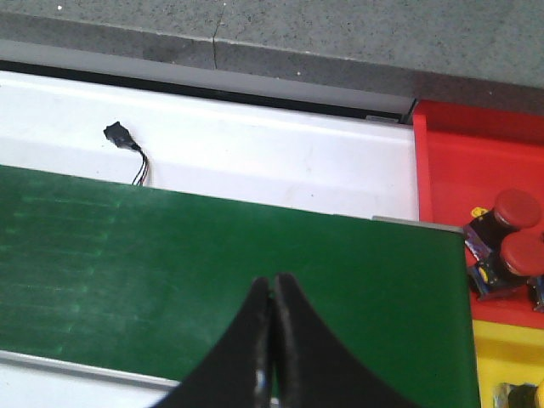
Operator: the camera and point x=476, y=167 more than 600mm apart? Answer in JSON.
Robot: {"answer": false}
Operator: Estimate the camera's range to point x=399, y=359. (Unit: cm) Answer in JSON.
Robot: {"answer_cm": 29.2}
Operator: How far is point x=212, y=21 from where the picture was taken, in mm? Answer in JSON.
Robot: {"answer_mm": 434}
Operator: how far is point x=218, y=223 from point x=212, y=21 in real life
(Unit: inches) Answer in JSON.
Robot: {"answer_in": 8.8}
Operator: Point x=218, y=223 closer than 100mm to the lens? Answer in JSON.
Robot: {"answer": false}
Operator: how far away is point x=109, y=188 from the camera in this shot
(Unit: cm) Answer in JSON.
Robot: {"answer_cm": 35.1}
